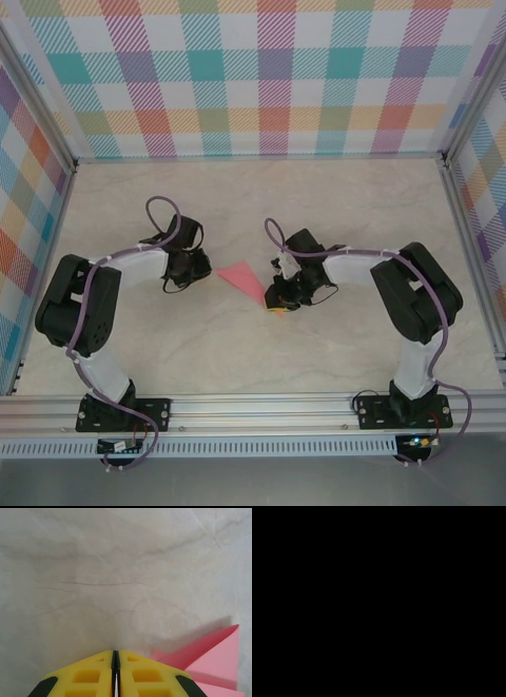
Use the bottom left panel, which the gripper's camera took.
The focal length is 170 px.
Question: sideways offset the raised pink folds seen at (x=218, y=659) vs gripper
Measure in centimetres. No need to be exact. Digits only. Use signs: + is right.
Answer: 7

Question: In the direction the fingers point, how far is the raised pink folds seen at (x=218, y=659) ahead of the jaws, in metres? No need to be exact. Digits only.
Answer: 0.02

